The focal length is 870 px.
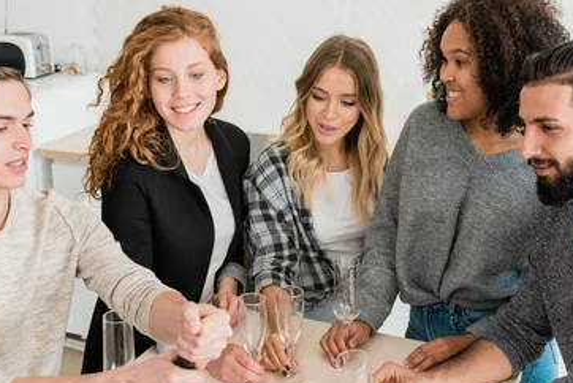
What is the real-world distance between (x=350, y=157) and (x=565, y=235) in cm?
74

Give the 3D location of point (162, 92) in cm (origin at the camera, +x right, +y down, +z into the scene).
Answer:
(-31, -25, 218)

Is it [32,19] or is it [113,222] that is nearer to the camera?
[113,222]

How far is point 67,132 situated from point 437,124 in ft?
6.84

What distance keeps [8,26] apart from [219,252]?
240 cm

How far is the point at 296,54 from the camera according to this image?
3669 millimetres

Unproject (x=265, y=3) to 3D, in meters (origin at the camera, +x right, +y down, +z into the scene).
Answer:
(-0.09, -0.79, 3.68)

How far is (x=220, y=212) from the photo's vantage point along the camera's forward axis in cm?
230

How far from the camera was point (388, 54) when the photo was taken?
3497 mm

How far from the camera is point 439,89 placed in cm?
220

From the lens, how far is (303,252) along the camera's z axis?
233 cm

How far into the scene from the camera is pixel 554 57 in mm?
1646

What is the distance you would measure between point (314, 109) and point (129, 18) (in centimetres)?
192

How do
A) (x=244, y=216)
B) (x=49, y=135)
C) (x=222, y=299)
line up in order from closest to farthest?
(x=222, y=299)
(x=244, y=216)
(x=49, y=135)

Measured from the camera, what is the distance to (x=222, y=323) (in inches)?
57.4

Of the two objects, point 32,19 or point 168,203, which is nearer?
point 168,203

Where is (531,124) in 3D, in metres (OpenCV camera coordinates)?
(0.47, -0.13, 1.68)

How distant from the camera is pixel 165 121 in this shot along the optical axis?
2229 millimetres

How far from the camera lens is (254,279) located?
2.24 meters

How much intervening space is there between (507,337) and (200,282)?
81 centimetres

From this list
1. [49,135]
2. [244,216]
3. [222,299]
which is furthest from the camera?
[49,135]

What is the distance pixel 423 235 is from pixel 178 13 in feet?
2.73
